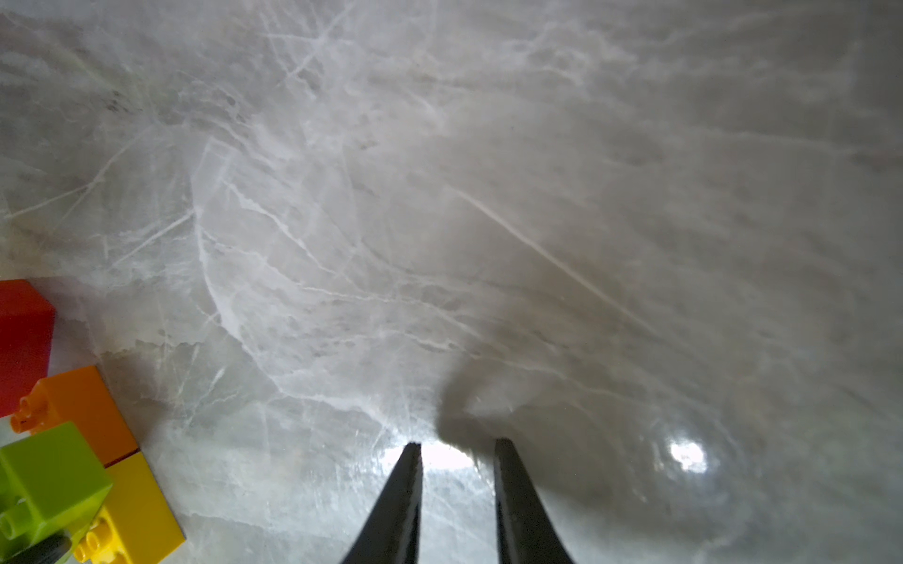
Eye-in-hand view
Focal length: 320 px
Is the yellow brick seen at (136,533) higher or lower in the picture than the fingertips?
lower
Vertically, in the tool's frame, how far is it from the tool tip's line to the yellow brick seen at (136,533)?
0.074 m down
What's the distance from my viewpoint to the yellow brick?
0.146 m
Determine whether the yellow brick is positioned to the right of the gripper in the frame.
no
